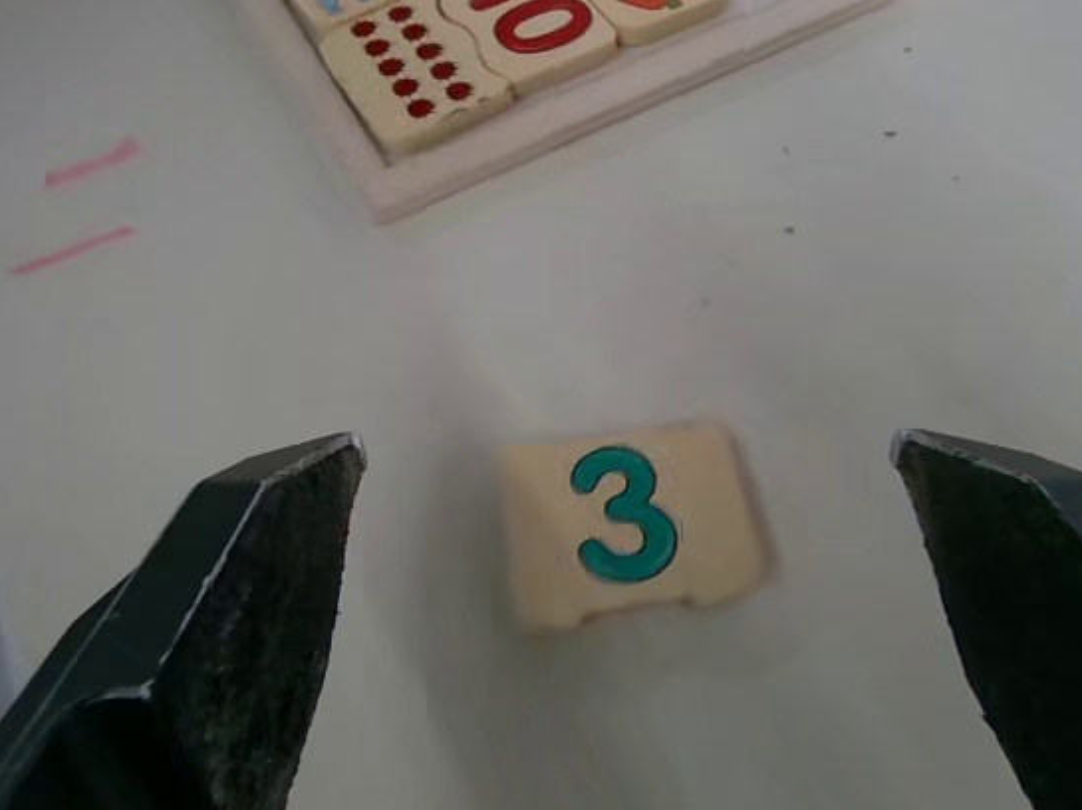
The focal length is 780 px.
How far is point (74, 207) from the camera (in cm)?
15.0
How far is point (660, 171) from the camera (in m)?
0.148
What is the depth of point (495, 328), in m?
0.134
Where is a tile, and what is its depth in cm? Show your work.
Position in the image: (622, 521)
Opposite edges: (509, 540), (751, 509)
Apparent span = √((751 - 509)² + (540 - 509)²) = 244 px
True span ≈ 3.7 cm
Depth = focal length · true span / apparent span = 780 · 3.7 / 244 = 11.8 cm
